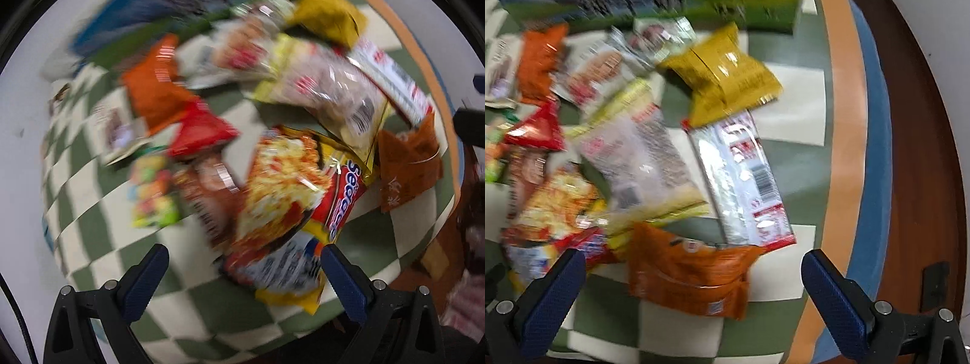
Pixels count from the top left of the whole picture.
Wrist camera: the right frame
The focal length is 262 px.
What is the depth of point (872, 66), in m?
0.219
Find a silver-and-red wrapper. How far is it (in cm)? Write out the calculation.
Location: (741, 181)
Endpoints: (718, 122), (763, 245)
Size in the image = √((763 − 718)² + (245 − 122)²) = 131 px
True size ≈ 11.4 cm
Distance = focal length × true size ÷ size in the image = 262 × 11.4 ÷ 131 = 22.8 cm
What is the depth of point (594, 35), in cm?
24.9
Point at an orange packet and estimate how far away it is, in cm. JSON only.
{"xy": [690, 274], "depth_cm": 19.6}
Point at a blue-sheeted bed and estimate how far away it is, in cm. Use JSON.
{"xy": [871, 160], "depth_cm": 21.8}
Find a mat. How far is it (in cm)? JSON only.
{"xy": [788, 125], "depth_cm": 22.0}
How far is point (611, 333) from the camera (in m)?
0.226
